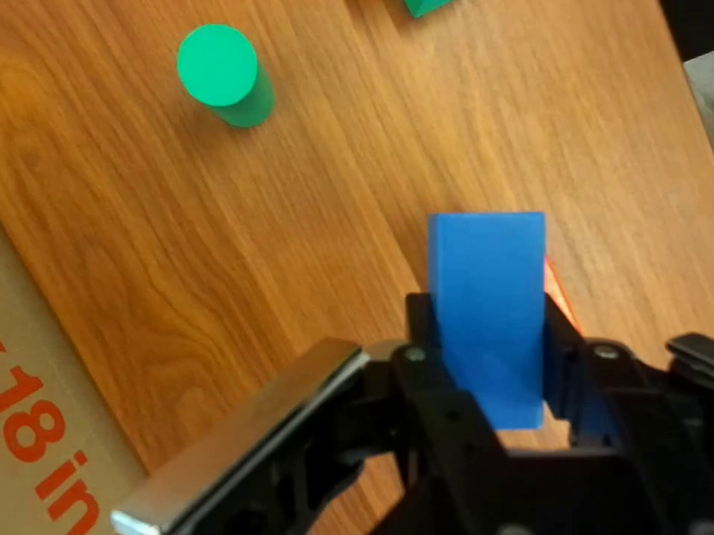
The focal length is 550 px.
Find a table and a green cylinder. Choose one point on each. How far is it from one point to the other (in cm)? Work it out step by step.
Table: at (326, 223), depth ≈ 28.8 cm
Green cylinder: at (225, 75), depth ≈ 21.0 cm
Offset in the image plane ≈ 5.9 cm
Depth offset = 28.8 - 21.0 = 7.8 cm
Distance = sqrt(offset in the image plane^2 + depth offset^2) = sqrt(5.9^2 + 7.8^2) = 9.8 cm
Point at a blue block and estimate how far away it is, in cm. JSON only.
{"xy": [488, 276], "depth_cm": 15.2}
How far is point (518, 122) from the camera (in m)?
0.29
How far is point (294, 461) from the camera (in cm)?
9.7
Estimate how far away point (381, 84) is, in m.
0.28
